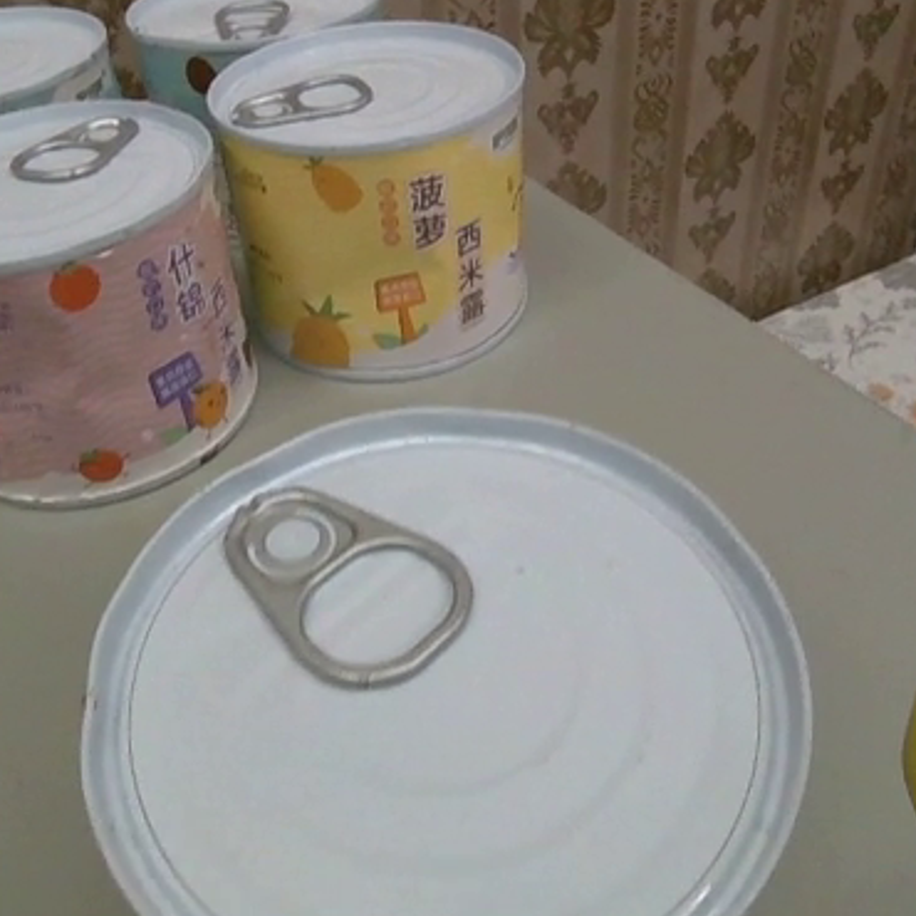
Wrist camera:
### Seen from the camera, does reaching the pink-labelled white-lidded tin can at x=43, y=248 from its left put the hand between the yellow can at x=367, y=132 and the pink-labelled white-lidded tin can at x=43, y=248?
no

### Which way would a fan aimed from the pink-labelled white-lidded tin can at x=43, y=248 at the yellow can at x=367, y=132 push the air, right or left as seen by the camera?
right

